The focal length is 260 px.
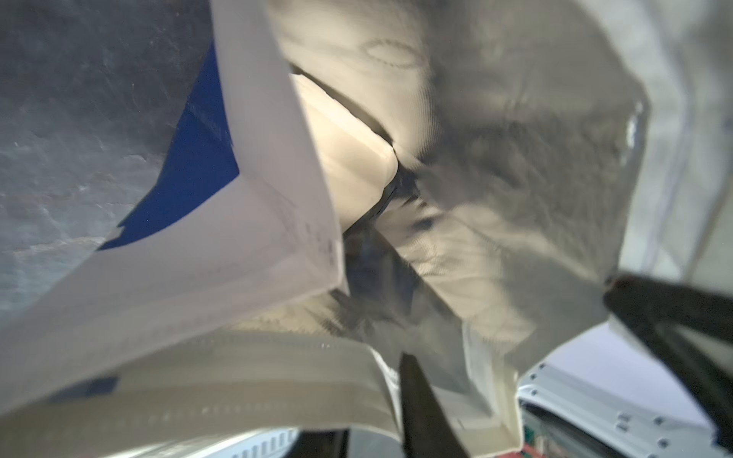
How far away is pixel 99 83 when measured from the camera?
210 mm

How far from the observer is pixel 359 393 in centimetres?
6.7

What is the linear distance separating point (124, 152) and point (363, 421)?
0.930 ft

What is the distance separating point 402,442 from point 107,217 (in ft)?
0.940

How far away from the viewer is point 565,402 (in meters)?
0.285

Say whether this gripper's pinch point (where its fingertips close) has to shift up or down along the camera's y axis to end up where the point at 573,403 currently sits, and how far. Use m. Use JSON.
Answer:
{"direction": "down", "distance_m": 0.132}

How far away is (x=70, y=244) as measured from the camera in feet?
0.687

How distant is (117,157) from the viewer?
220 millimetres

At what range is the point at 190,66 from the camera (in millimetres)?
244

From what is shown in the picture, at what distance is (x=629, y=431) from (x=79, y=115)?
0.554 meters

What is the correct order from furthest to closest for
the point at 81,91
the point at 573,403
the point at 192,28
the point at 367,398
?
the point at 573,403 > the point at 192,28 > the point at 81,91 > the point at 367,398

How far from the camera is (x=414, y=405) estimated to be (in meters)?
0.072

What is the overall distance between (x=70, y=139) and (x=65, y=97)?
2.9 cm

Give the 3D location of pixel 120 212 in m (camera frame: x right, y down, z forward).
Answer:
(-0.218, -0.011, 0.225)

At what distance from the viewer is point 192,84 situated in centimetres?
24.6

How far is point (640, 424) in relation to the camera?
24.6 cm

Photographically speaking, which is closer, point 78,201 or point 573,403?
point 78,201

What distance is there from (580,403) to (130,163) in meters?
0.498

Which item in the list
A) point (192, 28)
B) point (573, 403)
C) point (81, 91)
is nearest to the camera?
point (81, 91)

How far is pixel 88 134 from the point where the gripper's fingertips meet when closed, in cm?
28.3

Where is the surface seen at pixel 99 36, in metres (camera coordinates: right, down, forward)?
(-0.218, -0.143, 0.207)

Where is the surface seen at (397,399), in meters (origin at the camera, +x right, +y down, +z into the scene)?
(0.009, 0.050, 0.079)

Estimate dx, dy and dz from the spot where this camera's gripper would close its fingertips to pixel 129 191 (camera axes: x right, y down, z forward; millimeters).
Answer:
(-212, -79, 132)

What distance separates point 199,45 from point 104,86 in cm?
8.4

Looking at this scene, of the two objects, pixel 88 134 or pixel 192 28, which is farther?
pixel 192 28

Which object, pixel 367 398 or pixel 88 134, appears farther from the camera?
pixel 88 134

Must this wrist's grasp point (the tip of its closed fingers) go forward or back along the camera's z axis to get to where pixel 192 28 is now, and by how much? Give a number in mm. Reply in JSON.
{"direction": "forward", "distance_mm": 146}
